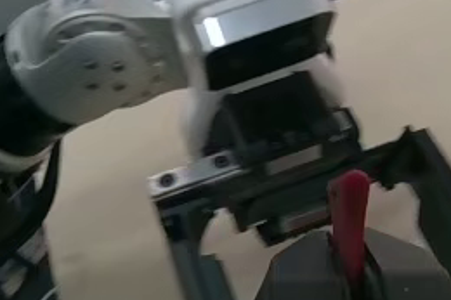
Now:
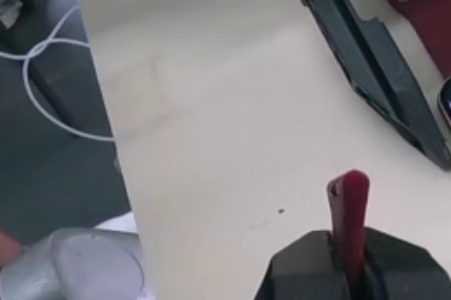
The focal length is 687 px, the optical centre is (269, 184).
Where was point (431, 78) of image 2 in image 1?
out of view
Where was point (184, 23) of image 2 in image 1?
out of view
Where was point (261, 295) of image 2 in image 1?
on the gripper
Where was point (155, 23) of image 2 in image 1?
out of view
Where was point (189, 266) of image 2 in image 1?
out of view
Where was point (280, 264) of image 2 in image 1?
on the gripper
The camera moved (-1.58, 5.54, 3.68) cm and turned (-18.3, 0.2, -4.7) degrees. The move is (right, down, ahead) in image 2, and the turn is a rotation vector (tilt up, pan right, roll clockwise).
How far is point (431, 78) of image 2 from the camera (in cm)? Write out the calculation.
In image 1: out of view, so can't triangulate
Depth ≈ 23.0 cm
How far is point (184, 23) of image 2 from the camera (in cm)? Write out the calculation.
In image 1: out of view, so can't triangulate
Depth ≈ 29.4 cm
